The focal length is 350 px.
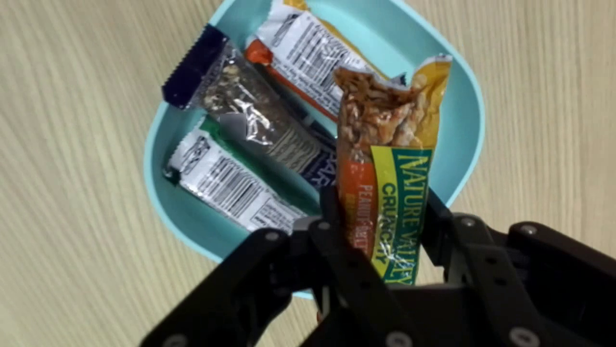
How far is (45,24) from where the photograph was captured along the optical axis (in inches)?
7.66

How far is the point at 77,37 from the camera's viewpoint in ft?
0.652

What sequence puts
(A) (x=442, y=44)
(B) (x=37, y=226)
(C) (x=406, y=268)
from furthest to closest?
(B) (x=37, y=226), (A) (x=442, y=44), (C) (x=406, y=268)

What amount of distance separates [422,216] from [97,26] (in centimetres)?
20.1

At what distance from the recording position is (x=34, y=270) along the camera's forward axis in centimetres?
23.4

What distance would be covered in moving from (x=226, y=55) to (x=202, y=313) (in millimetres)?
140

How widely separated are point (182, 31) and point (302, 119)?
0.287 ft

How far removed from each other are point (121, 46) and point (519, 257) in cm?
22.4

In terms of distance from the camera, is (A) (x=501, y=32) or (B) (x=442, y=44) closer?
(B) (x=442, y=44)

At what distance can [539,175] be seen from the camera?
0.277 meters

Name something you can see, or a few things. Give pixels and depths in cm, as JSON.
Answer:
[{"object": "tray", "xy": [459, 120], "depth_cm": 23.5}]

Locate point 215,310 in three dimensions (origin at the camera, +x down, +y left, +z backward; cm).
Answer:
(3.5, 2.3, -8.6)

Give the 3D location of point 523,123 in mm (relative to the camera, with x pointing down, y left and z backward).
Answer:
(-34, -158, -261)

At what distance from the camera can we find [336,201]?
0.488ft

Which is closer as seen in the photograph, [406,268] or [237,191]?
[406,268]

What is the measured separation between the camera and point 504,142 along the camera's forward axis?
264 mm

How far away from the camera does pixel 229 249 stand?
0.228 meters

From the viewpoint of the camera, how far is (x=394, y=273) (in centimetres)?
15.0
